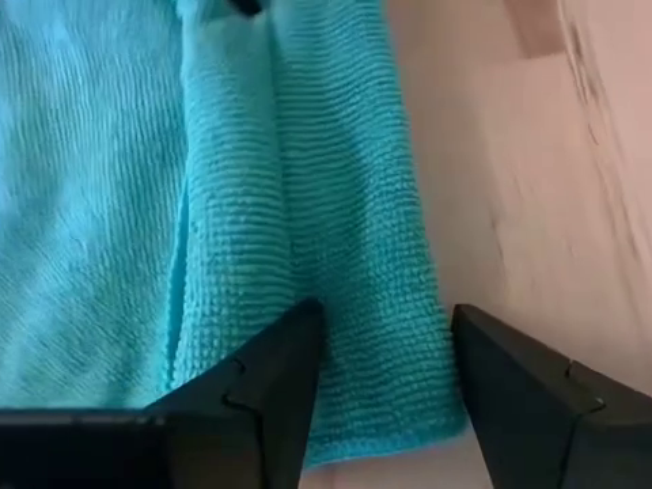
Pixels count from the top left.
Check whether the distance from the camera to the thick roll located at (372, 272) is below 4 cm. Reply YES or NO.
NO
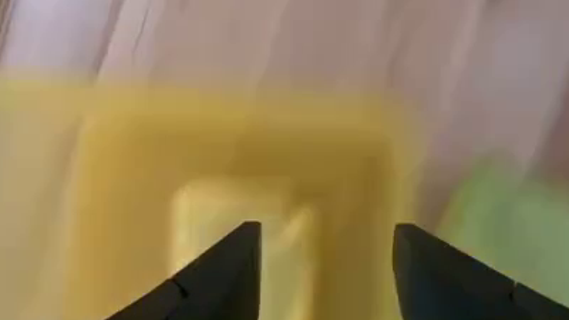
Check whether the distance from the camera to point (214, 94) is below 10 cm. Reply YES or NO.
NO
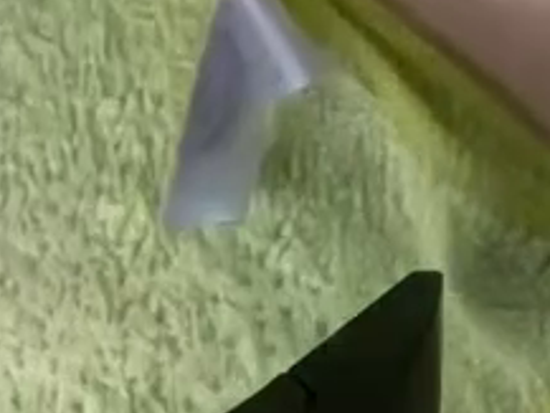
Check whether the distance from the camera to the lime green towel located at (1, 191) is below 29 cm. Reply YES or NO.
YES
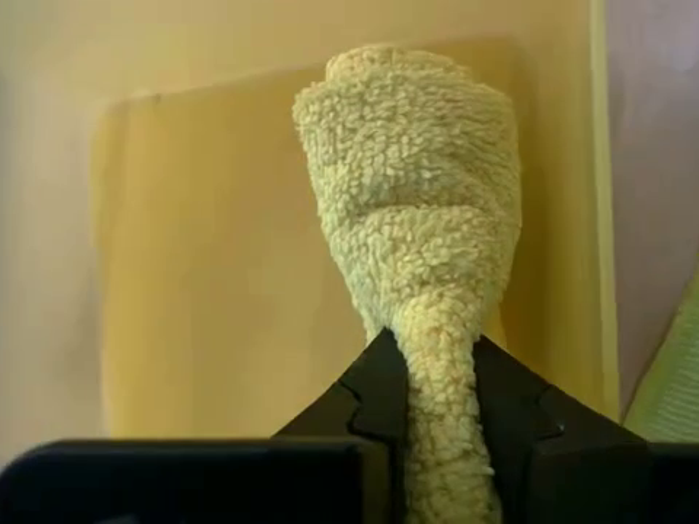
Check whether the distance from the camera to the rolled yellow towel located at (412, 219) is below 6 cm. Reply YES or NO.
NO
